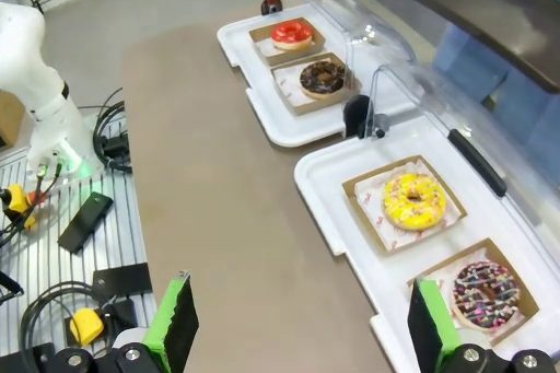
- When the yellow donut seen at (415,200) is pulled away from the red donut seen at (291,34), which side of the yellow donut seen at (415,200) goes last, left or right?
= left
- Measuring distance in pixels from the image's bottom edge, which of the yellow donut seen at (415,200) or the chocolate donut seen at (485,290) is farther?
= the yellow donut
- Does moving the chocolate donut seen at (485,290) to the image centre require decreasing its x-coordinate?
= yes
- Looking at a see-through print of this image from behind, is the chocolate donut seen at (485,290) to the left or right of the red donut seen at (291,34)?
= left
- Suppose another picture is butted against this photo's left edge. Is the yellow donut seen at (415,200) nearer that shared border than the opposite edge?
= no
